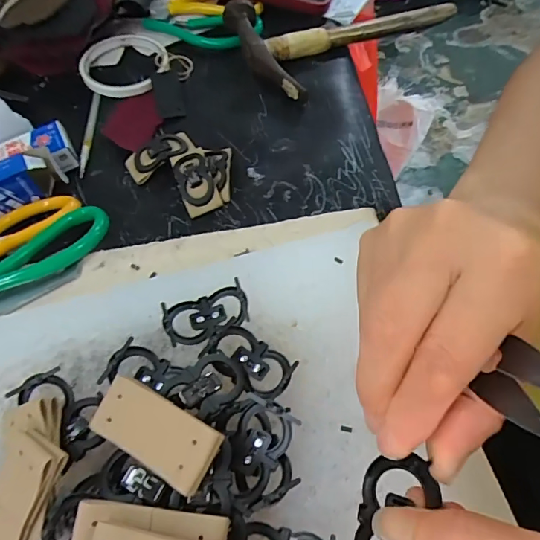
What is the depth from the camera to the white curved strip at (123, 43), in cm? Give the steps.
Edges: (78, 66), (170, 66)
Physical size across the view ≈ 9.1 cm
Size in the image = 170 - 78 = 92 px
Focal length ≈ 440 px
Distance from the camera = focal length · physical size / size in the image = 440 · 9.1 / 92 = 43.5 cm
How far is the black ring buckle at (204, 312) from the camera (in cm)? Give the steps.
Edges: (163, 328), (247, 299)
Physical size across the view ≈ 5.0 cm
Size in the image = √((247 - 163)² + (328 - 299)²) = 89 px
Distance from the camera = focal length · physical size / size in the image = 440 · 5.0 / 89 = 24.7 cm
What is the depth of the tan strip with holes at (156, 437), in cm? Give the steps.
Edges: (101, 400), (208, 468)
Physical size across the view ≈ 5.7 cm
Size in the image = √((208 - 101)² + (468 - 400)²) = 127 px
Distance from the camera = focal length · physical size / size in the image = 440 · 5.7 / 127 = 19.7 cm
